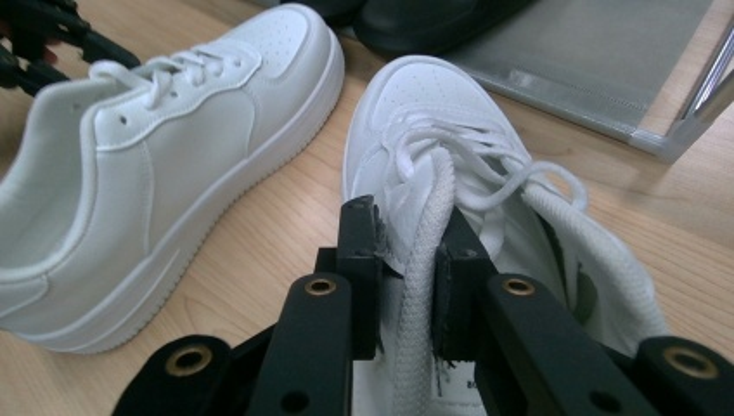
Prompt: Which of the padded collar located at x=419, y=260 and point x=187, y=279 is at the front, depth-wise?
(A) the padded collar located at x=419, y=260 (B) point x=187, y=279
Response: (A) the padded collar located at x=419, y=260

Prompt: what depth is point x=135, y=21 at
(A) 41.2 centimetres (B) 24.0 centimetres (C) 70.7 centimetres
Response: (A) 41.2 centimetres

Prompt: How far off is point x=482, y=56 from whoever took this picture?
(A) 52.2 centimetres (B) 29.1 centimetres (C) 167.7 centimetres (D) 93.5 centimetres
Response: (B) 29.1 centimetres

Prompt: Is point x=217, y=56 farther from the camera than point x=360, y=297?
(A) No (B) Yes
Response: (B) Yes

Prompt: Give me the range from the camera to point x=111, y=54.
(A) 28.2 centimetres (B) 54.5 centimetres (C) 105.2 centimetres (D) 203.1 centimetres
Response: (A) 28.2 centimetres

